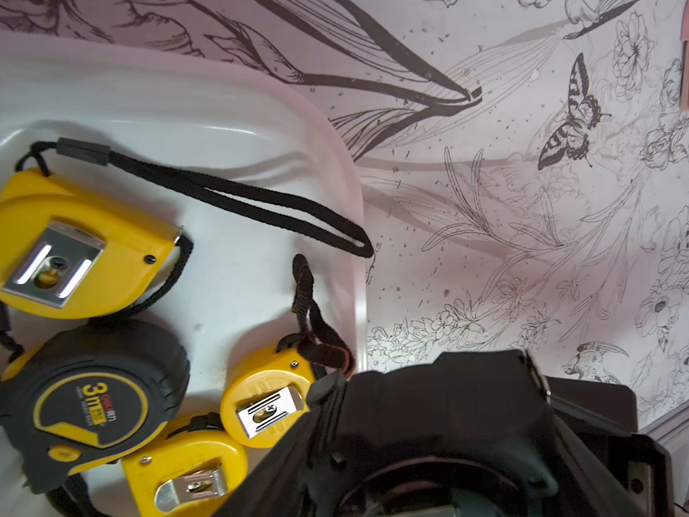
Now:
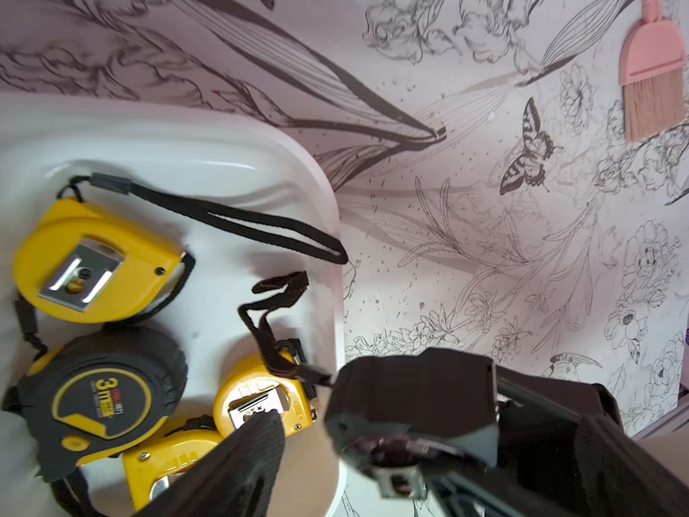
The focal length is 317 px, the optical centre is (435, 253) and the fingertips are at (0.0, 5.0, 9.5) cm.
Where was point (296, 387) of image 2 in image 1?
[310, 385]
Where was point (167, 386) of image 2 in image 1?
[165, 390]
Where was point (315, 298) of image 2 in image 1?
[331, 287]
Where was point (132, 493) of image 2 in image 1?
[135, 497]
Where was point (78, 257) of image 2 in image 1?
[48, 243]
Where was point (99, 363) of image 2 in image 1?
[84, 367]
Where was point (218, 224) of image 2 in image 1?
[218, 202]
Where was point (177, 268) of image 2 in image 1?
[171, 254]
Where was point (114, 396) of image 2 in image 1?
[105, 402]
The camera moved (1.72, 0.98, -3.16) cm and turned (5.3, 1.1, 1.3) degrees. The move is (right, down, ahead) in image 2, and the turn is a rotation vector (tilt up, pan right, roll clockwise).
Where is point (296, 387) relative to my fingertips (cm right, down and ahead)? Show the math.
Same point in image 1: (310, 385)
Lens distortion: small
Without the rotation = (310, 385) rotated by (-5.3, -1.1, -1.3) degrees = (301, 425)
Shift in y = 425 - 387 = 38 px
Pixels from centre = 425 - 253 = 172 px
Depth = (focal length × move down - pixels from centre × move ahead) / shift = (317 × 0.98 - 172 × (-3.16)) / 38 = (310.66 - (-543.52)) / 38 = 854.18 / 38 = 22.5 cm
Right of the camera ≈ -9.9 cm
Down from the camera ≈ 8.9 cm
Offset = (right, down, depth) - fingertips = (-9.9, 8.9, 22.5) - (0.0, 5.0, 9.5) = (-9.9, 3.9, 13.0) cm
Would the fingertips close on that exact spot? no
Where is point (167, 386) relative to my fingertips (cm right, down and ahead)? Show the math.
Same point in image 1: (165, 390)
Lens distortion: small
Without the rotation = (165, 390) rotated by (-5.3, -1.1, -1.3) degrees = (145, 436)
Shift in y = 436 - 386 = 50 px
Pixels from centre = 436 - 253 = 183 px
Depth = (focal length × move down - pixels from centre × move ahead) / shift = (317 × 0.98 - 183 × (-3.16)) / 50 = (310.66 - (-578.28)) / 50 = 888.94 / 50 = 17.8 cm
Right of the camera ≈ -15.1 cm
Down from the camera ≈ 7.0 cm
Offset = (right, down, depth) - fingertips = (-15.1, 7.0, 17.8) - (0.0, 5.0, 9.5) = (-15.1, 2.0, 8.3) cm
Would the fingertips close on that exact spot? no
